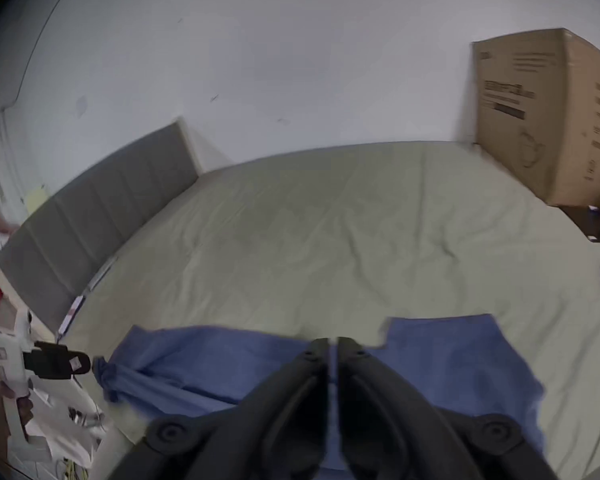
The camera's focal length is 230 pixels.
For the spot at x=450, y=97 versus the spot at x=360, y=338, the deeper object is the spot at x=450, y=97.
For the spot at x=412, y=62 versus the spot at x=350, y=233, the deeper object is the spot at x=412, y=62.
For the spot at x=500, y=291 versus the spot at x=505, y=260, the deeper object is the spot at x=505, y=260.
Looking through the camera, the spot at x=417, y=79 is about 730 millimeters away.
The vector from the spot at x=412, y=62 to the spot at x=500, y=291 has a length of 963 millimeters.
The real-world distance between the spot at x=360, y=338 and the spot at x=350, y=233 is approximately 226 millimeters.
